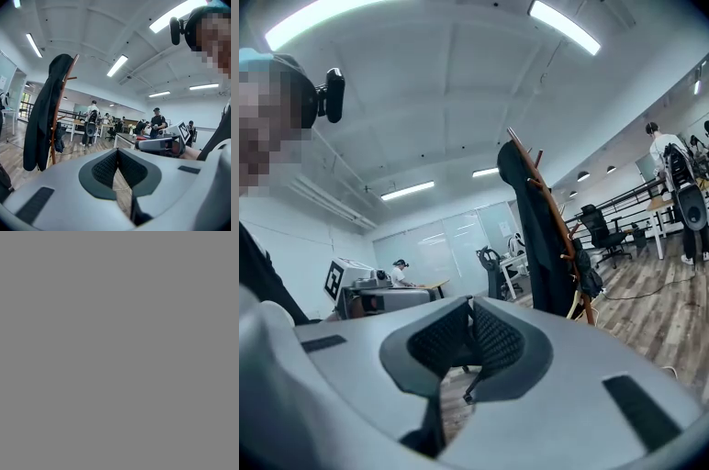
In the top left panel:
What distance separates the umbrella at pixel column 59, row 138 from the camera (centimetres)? 49.7cm
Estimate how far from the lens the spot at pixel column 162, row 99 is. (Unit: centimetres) 409.9cm
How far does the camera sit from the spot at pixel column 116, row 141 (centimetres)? 199.5cm
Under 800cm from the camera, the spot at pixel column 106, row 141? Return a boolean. True
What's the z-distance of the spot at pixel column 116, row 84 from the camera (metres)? 4.029m
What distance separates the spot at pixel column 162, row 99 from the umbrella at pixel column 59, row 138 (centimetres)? 535.2cm
